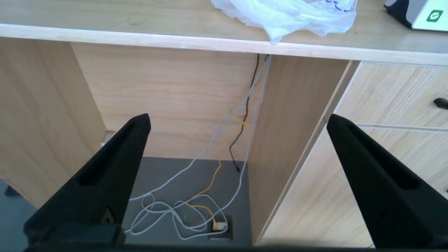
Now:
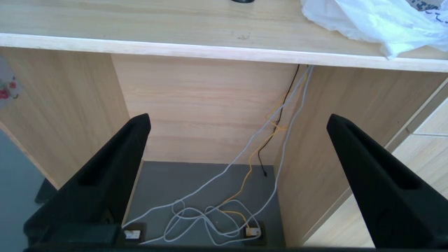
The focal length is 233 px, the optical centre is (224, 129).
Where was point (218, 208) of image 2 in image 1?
[187, 203]
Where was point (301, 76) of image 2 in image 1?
[261, 70]
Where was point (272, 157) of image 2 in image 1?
[243, 153]
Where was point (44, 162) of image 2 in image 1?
out of view
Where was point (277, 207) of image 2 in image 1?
[247, 202]
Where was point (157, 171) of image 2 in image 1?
hidden
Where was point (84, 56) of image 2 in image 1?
[36, 48]
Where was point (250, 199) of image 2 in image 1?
[220, 194]
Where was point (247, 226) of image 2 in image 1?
[213, 220]
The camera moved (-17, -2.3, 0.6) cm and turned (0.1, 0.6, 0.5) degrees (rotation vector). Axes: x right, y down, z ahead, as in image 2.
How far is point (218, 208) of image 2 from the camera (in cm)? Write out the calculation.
Same point in image 1: (187, 203)
Lens distortion: small
Without the rotation = (187, 203) rotated by (-0.1, -0.6, -0.5) degrees = (185, 204)
Parallax in x = 185 - 218 = -33 px
Pixels from centre = 185 - 224 = -39 px
Depth = (focal length × move right - pixels from centre × move ahead) / parallax = (233 × (-17) - (-39) × 0.6) / (-33) = (-3961 - (-23.4)) / (-33) = -3937.6 / (-33) = 119.3 cm
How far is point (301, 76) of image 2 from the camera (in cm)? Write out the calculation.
Same point in image 1: (261, 70)
Lens distortion: small
Without the rotation = (261, 70) rotated by (-0.1, -0.6, -0.5) degrees = (258, 70)
Parallax in x = 258 - 301 = -43 px
Pixels from centre = 258 - 224 = 34 px
Depth = (focal length × move right - pixels from centre × move ahead) / parallax = (233 × (-17) - 34 × 0.6) / (-43) = (-3961 - 20.4) / (-43) = -3981.4 / (-43) = 92.6 cm
